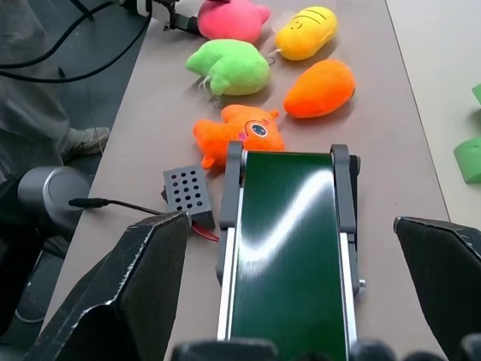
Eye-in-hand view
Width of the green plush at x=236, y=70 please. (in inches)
3.5

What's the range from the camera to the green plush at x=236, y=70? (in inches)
15.7

